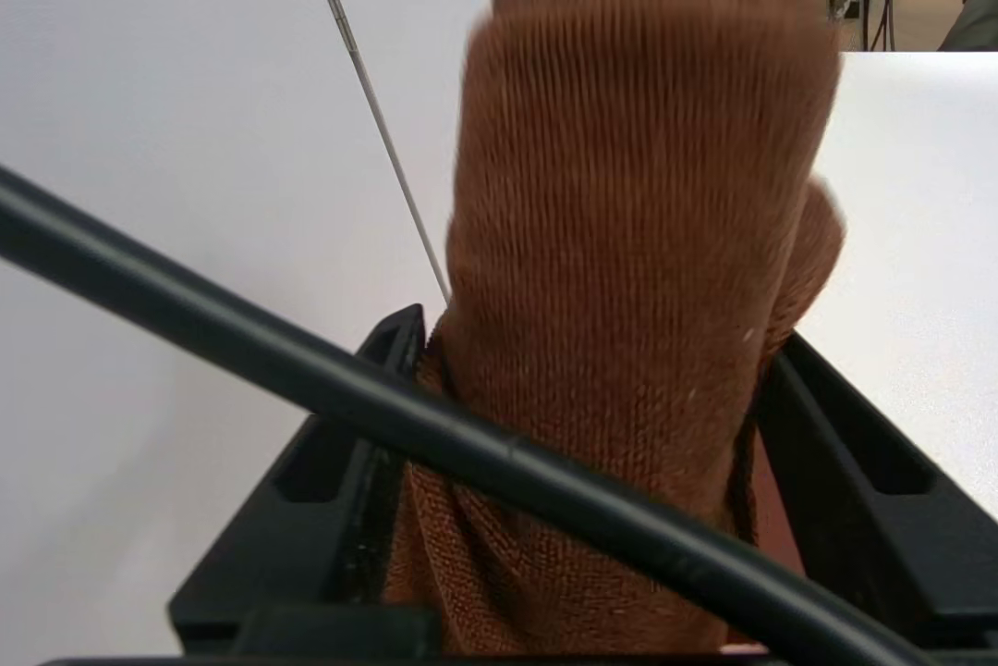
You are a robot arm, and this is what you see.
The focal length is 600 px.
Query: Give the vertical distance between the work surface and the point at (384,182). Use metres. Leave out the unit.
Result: 0.11
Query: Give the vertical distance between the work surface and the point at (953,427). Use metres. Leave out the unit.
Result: 0.00
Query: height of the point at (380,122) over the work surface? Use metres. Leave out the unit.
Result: 0.13
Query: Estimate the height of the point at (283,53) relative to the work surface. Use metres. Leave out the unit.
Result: 0.17
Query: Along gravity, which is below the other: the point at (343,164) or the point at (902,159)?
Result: point at (902,159)
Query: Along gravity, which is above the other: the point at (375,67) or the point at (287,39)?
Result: point at (287,39)
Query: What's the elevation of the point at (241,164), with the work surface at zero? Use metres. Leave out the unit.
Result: 0.15
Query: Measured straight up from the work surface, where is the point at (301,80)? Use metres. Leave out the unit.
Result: 0.16
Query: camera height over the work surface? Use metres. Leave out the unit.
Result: 0.23
